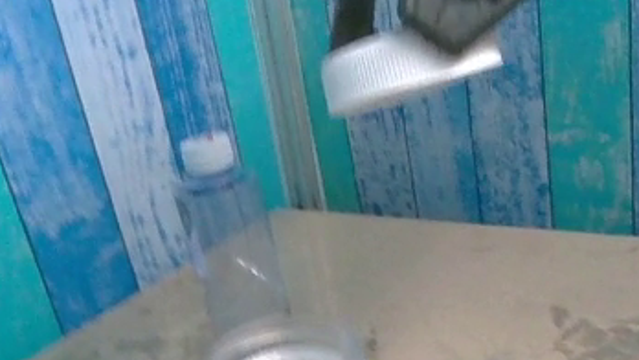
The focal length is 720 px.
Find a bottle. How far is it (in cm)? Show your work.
Location: (219, 195)
Edge pixels: (204, 136), (249, 318)
Apparent span = √((249 - 204)² + (318 - 136)²) = 187 px
Real span ≈ 12.4 cm
Distance = focal length × real span / apparent span = 720 × 12.4 / 187 = 47.7 cm
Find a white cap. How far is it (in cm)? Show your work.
Location: (206, 155)
Edge pixels: (182, 161), (232, 147)
Apparent span = √((232 - 182)² + (161 - 147)²) = 52 px
Real span ≈ 3.2 cm
Distance = focal length × real span / apparent span = 720 × 3.2 / 52 = 44.3 cm
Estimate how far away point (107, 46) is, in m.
0.686
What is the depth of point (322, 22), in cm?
82.2
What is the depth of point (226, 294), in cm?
47.8
